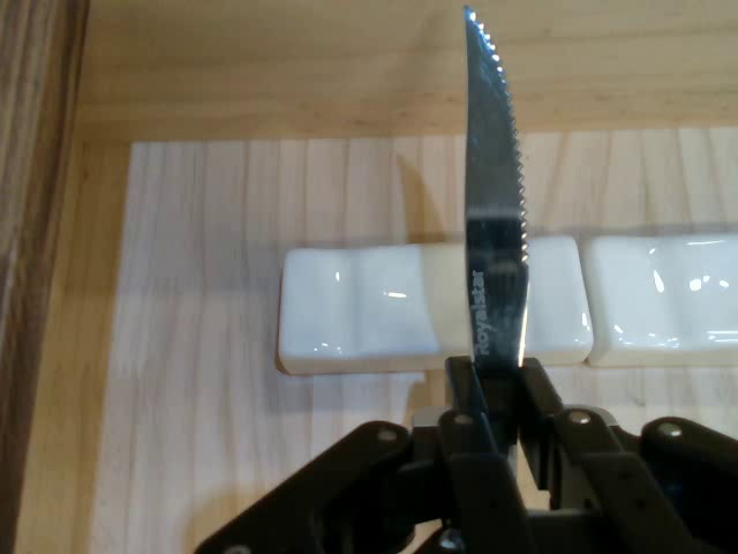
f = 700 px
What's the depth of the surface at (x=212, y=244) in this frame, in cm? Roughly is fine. 27 centimetres
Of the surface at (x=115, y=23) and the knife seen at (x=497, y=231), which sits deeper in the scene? the surface at (x=115, y=23)
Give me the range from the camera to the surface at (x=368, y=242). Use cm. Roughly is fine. 27 centimetres
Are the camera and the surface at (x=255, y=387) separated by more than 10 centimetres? yes
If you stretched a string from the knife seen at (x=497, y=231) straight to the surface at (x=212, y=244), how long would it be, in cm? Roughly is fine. 14 centimetres
